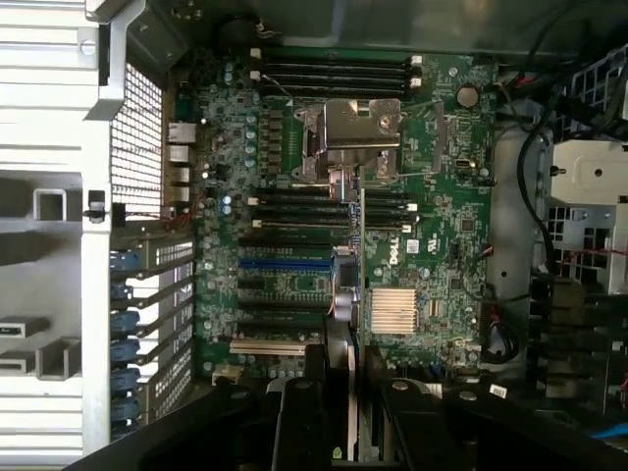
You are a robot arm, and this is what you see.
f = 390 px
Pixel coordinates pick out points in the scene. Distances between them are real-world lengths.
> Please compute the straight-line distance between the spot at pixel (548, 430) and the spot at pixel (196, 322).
About 34.1 cm.
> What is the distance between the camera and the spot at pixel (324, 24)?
About 32.5 cm.
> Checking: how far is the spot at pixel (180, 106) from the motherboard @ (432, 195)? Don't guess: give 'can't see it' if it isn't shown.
About 25.1 cm.
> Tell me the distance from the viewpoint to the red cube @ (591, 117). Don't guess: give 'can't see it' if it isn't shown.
can't see it
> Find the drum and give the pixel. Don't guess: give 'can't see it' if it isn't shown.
can't see it
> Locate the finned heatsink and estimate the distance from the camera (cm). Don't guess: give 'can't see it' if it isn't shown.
(394, 311), 37.2 cm
